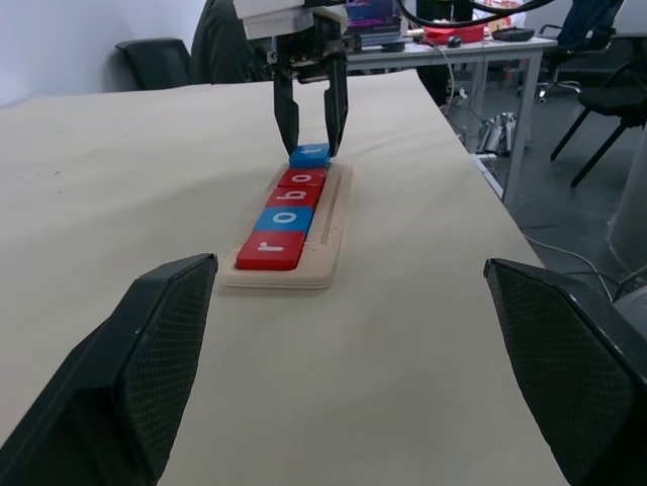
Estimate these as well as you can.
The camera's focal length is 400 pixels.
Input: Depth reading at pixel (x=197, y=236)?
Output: 0.269 m
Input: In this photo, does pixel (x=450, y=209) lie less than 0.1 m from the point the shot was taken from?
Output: No
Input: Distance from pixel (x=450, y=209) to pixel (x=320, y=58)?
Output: 0.145 m
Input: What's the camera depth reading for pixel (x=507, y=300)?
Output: 0.092 m
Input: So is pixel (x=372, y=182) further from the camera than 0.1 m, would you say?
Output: Yes
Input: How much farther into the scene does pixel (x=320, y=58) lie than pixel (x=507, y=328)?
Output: 0.199 m
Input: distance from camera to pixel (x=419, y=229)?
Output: 0.256 m
